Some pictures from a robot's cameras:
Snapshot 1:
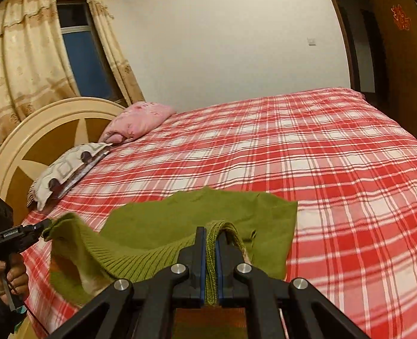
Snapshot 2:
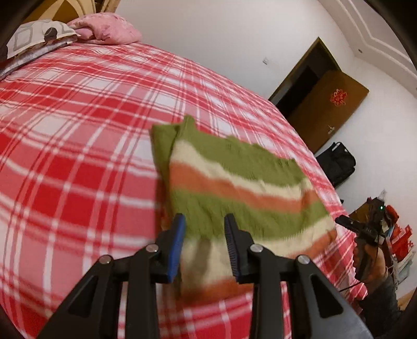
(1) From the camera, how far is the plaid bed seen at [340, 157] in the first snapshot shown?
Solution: 38.8 cm.
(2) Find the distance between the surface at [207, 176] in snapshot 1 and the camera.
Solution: 50.7 cm.
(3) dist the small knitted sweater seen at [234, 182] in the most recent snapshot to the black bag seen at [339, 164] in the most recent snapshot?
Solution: 232.2 cm.
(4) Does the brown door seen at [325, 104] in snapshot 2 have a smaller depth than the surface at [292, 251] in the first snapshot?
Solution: No.
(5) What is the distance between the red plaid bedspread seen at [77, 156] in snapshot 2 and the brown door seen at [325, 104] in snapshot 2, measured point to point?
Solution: 305.6 cm.
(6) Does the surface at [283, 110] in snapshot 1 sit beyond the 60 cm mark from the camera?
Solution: Yes.
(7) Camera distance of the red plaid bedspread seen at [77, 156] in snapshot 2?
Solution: 13.9 cm.
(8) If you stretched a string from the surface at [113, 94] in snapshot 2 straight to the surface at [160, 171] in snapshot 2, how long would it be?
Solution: 20.2 cm.
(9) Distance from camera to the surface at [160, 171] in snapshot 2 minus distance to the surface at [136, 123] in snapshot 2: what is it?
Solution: -3.6 cm.
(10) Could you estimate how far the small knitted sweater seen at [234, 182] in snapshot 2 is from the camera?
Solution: 22.5 cm.
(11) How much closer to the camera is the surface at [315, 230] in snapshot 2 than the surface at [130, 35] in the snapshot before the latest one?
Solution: 127.1 cm.
